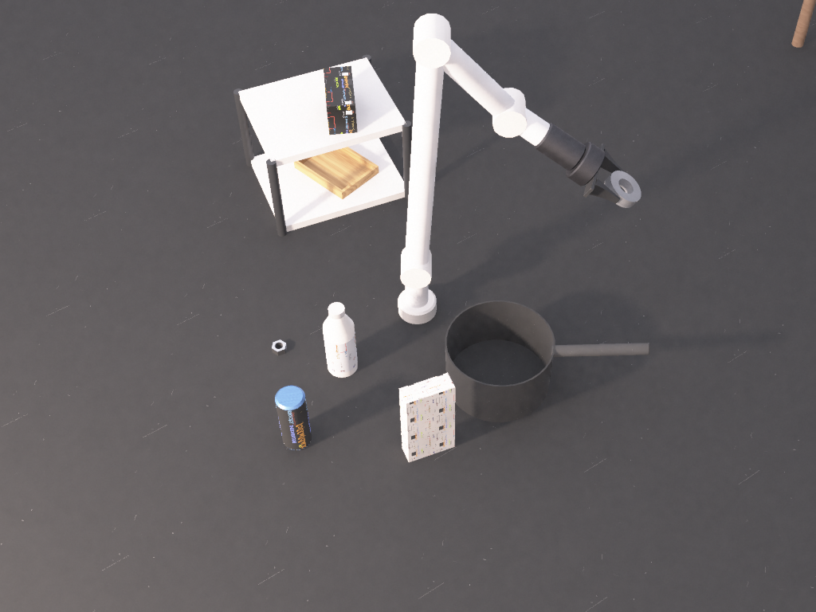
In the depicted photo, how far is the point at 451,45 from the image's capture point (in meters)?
1.78

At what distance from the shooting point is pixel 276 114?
2.36 meters

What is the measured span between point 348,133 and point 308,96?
149mm

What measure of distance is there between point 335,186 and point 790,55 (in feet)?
3.88

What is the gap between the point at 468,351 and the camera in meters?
2.20

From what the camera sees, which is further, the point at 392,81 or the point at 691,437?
the point at 392,81

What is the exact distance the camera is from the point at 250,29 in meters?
2.89

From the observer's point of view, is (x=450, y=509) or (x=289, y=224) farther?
(x=289, y=224)

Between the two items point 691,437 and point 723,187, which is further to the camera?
point 723,187

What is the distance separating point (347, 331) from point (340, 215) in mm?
441

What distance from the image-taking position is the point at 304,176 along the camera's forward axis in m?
2.51

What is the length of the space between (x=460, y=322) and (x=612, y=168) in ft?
1.30

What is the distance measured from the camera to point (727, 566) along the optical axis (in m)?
1.90

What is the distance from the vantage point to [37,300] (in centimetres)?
232.2

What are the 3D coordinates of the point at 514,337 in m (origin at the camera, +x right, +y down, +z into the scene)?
(0.205, 0.061, 2.205)

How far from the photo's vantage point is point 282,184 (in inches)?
98.42

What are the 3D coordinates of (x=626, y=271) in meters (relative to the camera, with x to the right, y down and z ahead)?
(0.446, -0.071, 2.333)
